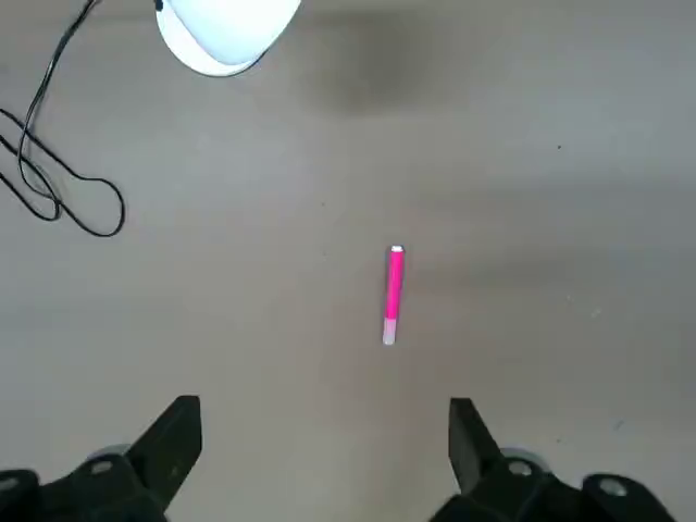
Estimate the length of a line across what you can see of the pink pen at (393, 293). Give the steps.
Actual span: about 13.4 cm
Edges: (390, 345), (397, 246)
Span in pixels = sqrt((397 - 390)^2 + (345 - 246)^2) = 99 px
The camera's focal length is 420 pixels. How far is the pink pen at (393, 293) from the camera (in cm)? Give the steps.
Distance = focal length * actual span / span in pixels = 420 * 13.4 / 99 = 56.8 cm
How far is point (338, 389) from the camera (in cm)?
59.2
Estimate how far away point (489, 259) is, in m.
0.55
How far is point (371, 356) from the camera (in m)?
0.58
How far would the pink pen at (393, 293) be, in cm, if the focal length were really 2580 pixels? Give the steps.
Distance = focal length * actual span / span in pixels = 2580 * 13.4 / 99 = 349.2 cm
